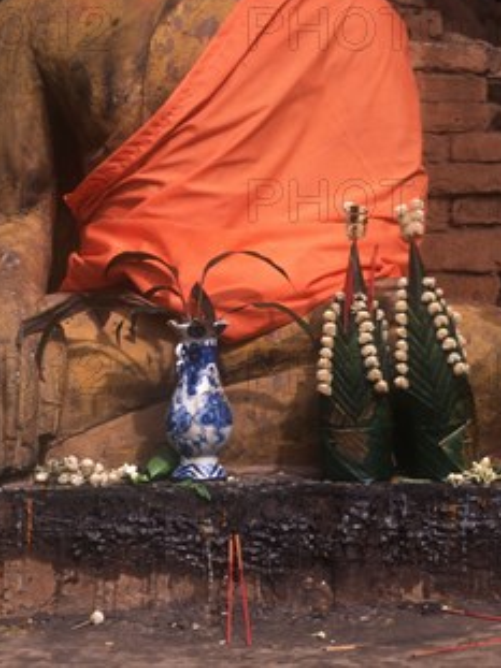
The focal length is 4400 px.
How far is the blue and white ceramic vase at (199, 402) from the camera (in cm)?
1053.1
